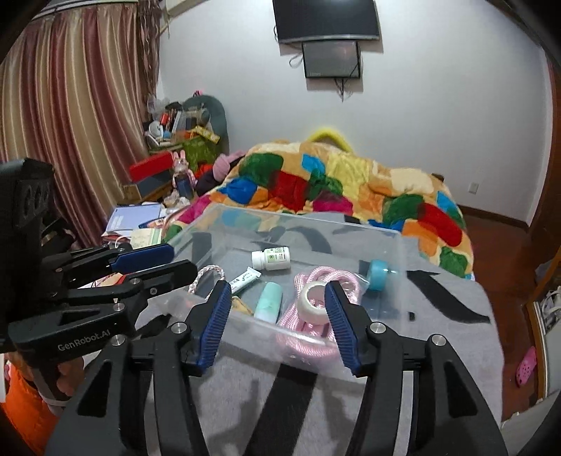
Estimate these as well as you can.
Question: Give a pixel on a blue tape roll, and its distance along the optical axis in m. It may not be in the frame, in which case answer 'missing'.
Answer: column 379, row 275, 0.23 meters

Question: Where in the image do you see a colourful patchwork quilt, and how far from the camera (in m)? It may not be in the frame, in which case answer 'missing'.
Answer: column 336, row 186, 0.76 meters

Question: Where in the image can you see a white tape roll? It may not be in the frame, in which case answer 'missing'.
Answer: column 314, row 296

